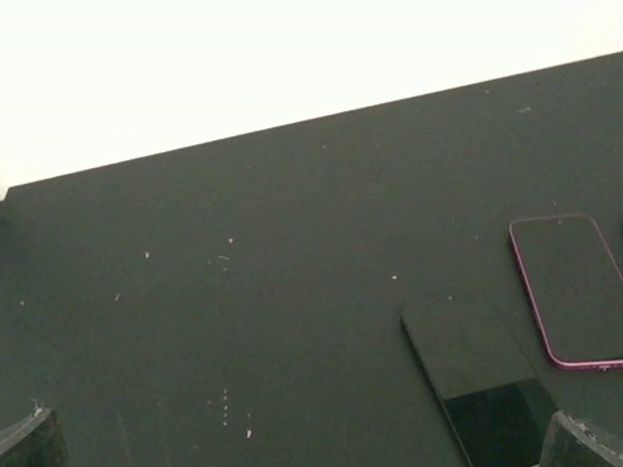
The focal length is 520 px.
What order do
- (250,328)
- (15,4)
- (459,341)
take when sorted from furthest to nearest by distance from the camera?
1. (15,4)
2. (250,328)
3. (459,341)

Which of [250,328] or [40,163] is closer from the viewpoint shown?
[250,328]

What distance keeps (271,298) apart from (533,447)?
0.754 ft

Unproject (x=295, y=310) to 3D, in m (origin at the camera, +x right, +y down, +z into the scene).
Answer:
(-0.013, 0.065, 0.435)

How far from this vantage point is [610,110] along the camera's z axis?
1.880ft

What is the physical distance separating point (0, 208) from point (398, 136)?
0.474m

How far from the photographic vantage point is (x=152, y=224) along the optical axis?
0.542m

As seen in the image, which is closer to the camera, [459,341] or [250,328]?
[459,341]

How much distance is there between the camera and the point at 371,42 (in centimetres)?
59.4

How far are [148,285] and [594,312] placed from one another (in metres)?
0.375

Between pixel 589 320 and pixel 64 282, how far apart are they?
18.18 inches

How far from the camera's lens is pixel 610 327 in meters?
0.376

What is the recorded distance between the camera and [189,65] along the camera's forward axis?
577mm

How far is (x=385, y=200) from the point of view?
1.701 ft

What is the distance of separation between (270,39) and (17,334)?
390mm

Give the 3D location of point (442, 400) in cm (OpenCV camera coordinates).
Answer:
(9.1, 11.6, 35.7)

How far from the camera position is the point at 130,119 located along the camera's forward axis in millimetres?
607

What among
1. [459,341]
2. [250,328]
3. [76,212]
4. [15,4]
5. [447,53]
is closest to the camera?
[459,341]

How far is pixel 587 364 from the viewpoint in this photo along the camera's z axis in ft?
1.178

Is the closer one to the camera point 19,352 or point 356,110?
point 19,352

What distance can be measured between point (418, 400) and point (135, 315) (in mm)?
255

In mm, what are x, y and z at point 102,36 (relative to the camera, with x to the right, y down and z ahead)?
(-215, -202, 540)

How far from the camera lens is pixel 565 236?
0.443m
